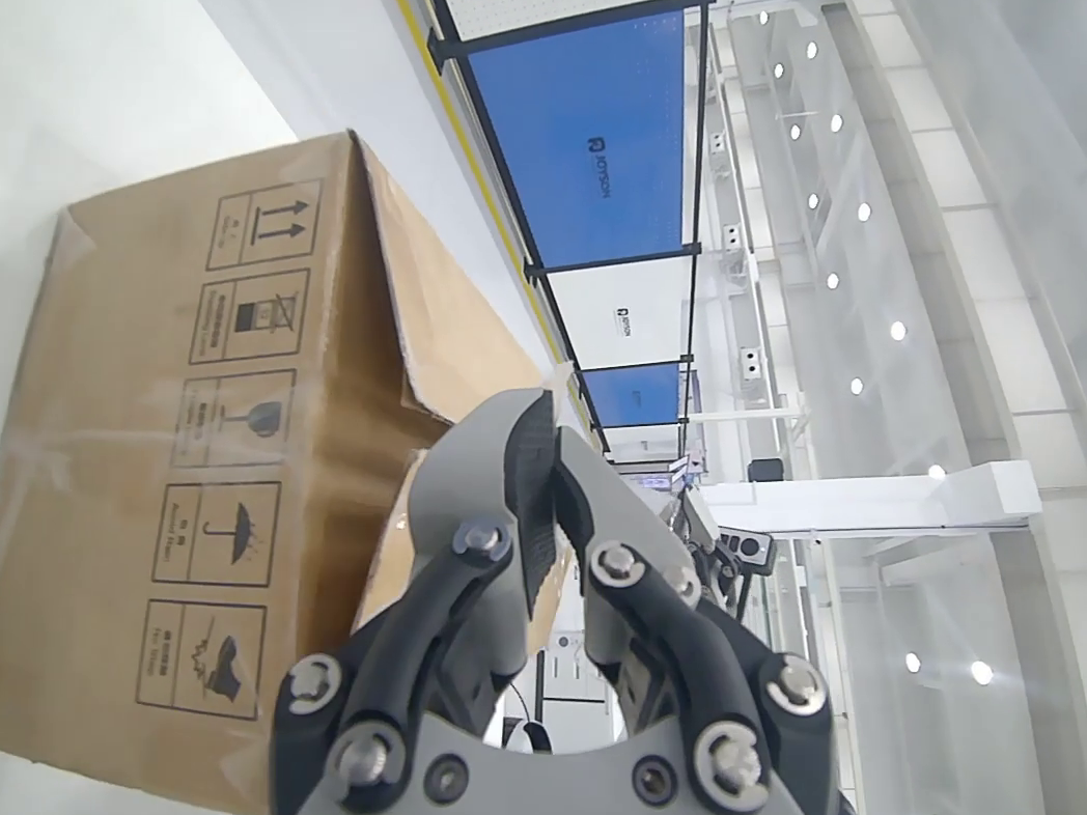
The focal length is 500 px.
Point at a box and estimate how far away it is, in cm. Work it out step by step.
Pixel: (246, 348)
Endpoints: (163, 795), (345, 134)
Size in the image = √((345 - 163)² + (795 - 134)²) = 686 px
Real size ≈ 23.6 cm
Depth = focal length · real size / size in the image = 500 · 23.6 / 686 = 17.2 cm
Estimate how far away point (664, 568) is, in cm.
9.1
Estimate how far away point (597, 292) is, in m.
3.586
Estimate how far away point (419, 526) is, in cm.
9.8
